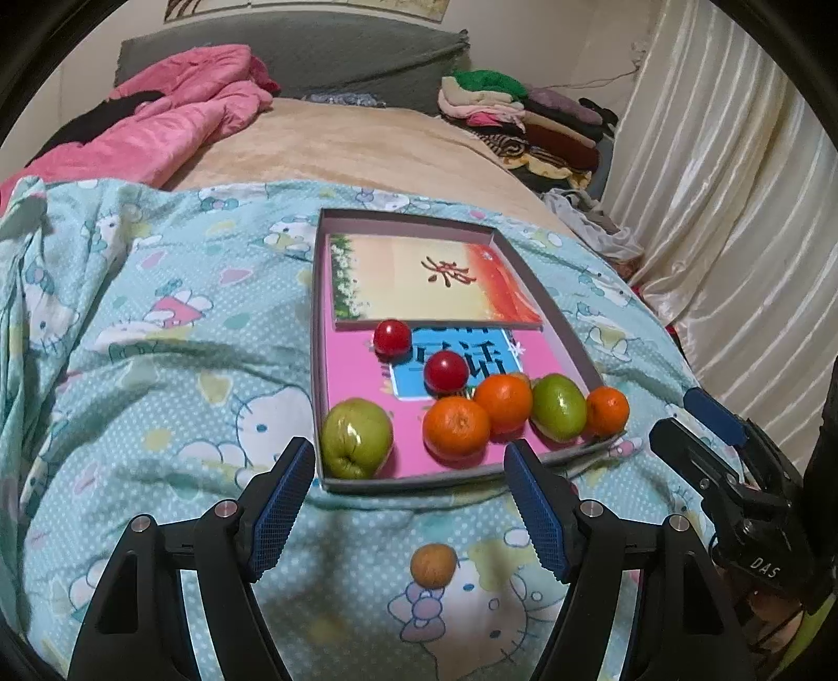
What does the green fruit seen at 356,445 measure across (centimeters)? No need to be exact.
4 centimeters
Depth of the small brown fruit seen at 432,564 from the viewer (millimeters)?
147 millimeters
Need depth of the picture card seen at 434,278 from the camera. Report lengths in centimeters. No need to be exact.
31 centimeters
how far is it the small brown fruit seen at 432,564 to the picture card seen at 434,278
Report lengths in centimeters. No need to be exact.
25 centimeters
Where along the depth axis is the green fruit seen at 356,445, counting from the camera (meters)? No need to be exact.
0.15 meters
